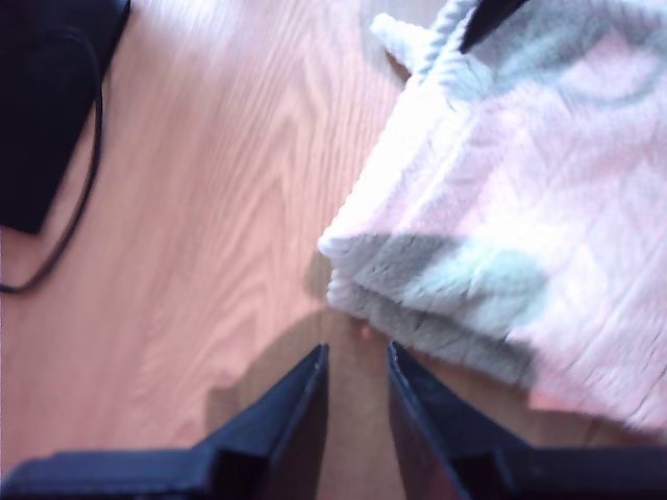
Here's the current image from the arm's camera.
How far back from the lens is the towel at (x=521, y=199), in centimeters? approximately 17.5 cm
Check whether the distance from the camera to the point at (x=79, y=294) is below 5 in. no
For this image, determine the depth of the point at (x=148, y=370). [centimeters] approximately 25.0 cm
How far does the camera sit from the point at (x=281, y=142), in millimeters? approximately 255 mm
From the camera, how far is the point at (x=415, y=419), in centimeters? approximately 9.4 cm
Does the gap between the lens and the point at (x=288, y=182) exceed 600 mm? no
